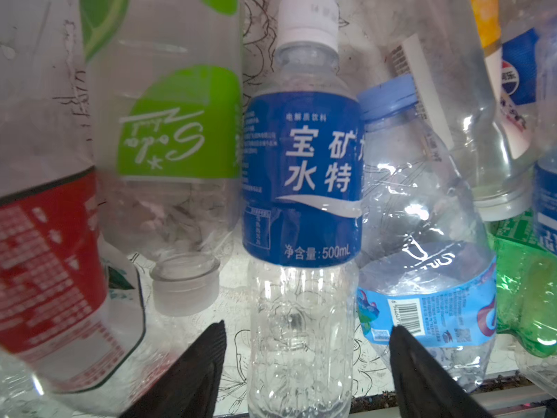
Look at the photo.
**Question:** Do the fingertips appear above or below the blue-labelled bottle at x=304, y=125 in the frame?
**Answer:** In the frame, the fingertips are below the blue-labelled bottle at x=304, y=125.

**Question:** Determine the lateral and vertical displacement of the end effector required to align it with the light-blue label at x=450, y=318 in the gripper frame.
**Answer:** To line the gripper up with the light-blue label at x=450, y=318 in its own frame, it should move 9.2 cm right and 4.1 cm down.

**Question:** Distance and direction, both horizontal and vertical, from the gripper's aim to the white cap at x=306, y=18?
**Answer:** The move is 0.1 cm left and 11.1 cm up.

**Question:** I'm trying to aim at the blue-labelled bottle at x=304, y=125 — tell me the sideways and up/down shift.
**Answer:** I'd say 0.2 cm left and 7.2 cm up.

